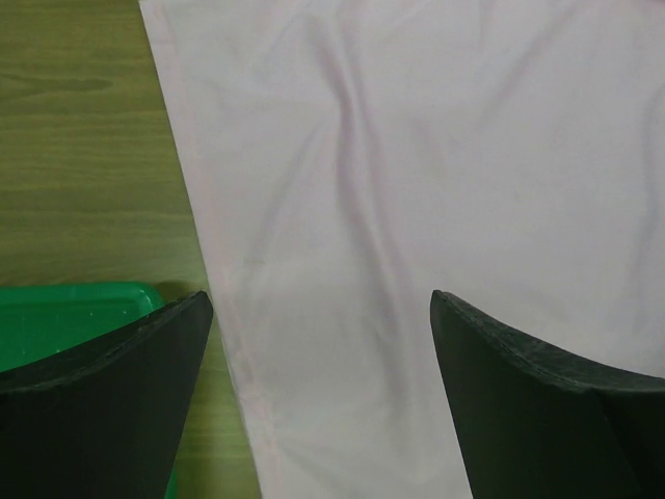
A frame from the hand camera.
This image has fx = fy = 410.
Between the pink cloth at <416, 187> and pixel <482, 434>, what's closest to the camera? pixel <482, 434>
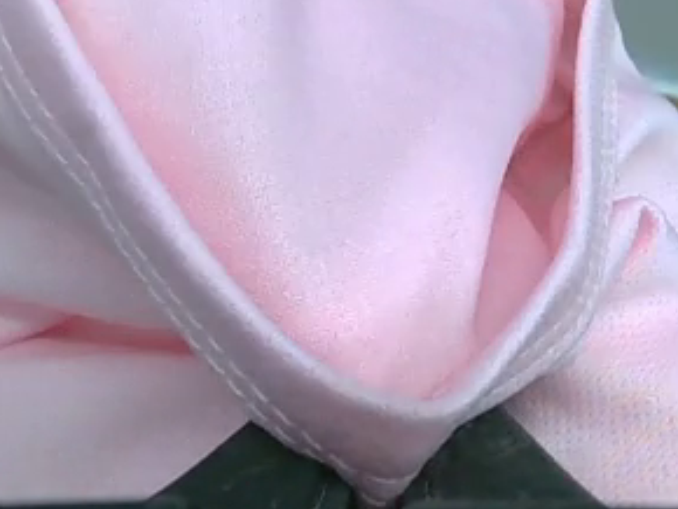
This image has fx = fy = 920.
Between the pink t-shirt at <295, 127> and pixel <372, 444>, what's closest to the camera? pixel <372, 444>
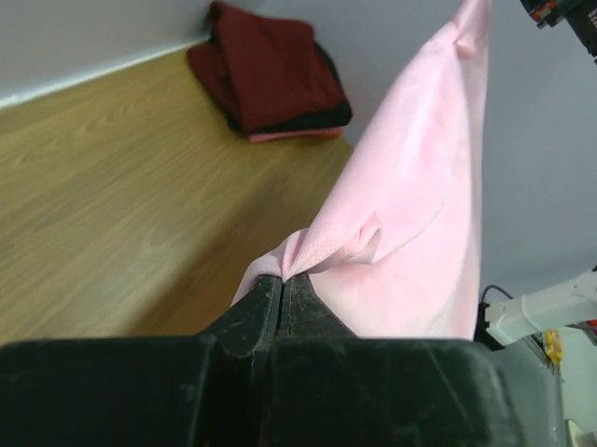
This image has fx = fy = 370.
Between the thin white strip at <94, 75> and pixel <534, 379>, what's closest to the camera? thin white strip at <94, 75>
